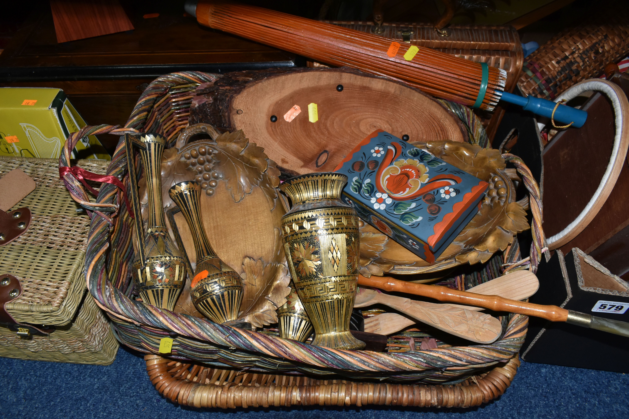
I want to know how far the small brass bud vase at (322, 254) is from the camera. Measure in cm. Digits only.

60.7

I want the one farther from the camera, the carved wooden paddle at (490, 287) or the wooden tree slice plate.

wooden tree slice plate

Taking depth into account, what's the distance between the carved wooden leaf dish at (232, 216) and the carved wooden paddle at (490, 287), in cm? Digits only.

35.5

Give the depth of the brass vase with inlaid pattern at (157, 238) relative to the camera. Measure in cm. Digits only.

64.8

Depth check: which is nearer the camera, the spot at pixel (356, 107) or the spot at pixel (63, 262)?

spot at pixel (63, 262)

How far off is the carved wooden leaf dish at (232, 216) from whoever took this picture, in cm? Digits only.

73.9

How far is the small brass bud vase at (322, 254) located from the wooden tree slice plate at (331, 108), in cm? Digits only.

28.6

How far is the spot at pixel (281, 283) from me, looking through this camera, in cm? Digits only.

69.0

